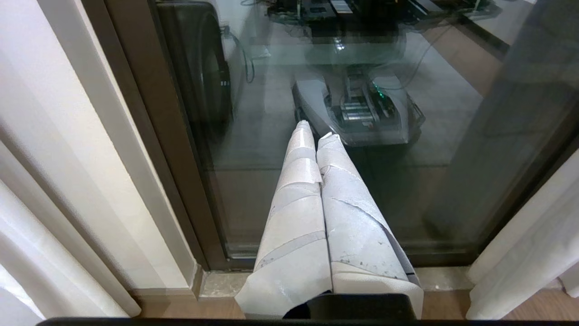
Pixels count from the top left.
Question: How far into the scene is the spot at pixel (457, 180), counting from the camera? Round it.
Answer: 79 cm.

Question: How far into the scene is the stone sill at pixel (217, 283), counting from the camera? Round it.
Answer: 101 cm.

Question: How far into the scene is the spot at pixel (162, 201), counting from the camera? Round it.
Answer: 75 cm.

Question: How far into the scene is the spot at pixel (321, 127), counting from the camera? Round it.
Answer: 66 cm.

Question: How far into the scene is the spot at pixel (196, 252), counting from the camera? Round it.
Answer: 95 cm.

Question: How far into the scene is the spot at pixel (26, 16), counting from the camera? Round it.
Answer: 39 cm.

